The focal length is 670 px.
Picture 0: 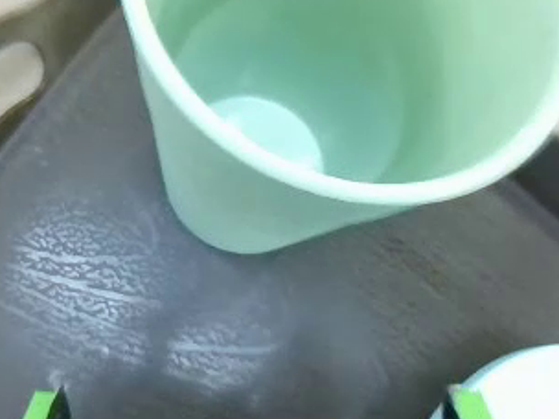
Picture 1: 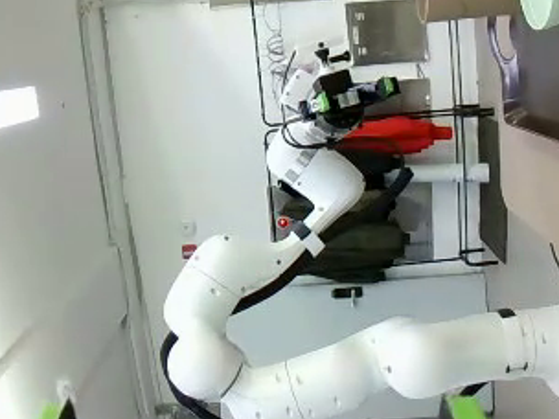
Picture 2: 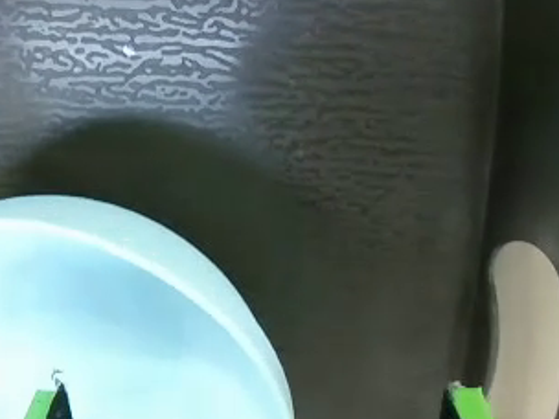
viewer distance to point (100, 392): 6 inches
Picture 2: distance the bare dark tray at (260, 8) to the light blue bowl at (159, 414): 4 inches
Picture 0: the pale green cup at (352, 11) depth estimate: 8 inches
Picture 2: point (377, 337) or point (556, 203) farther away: point (377, 337)
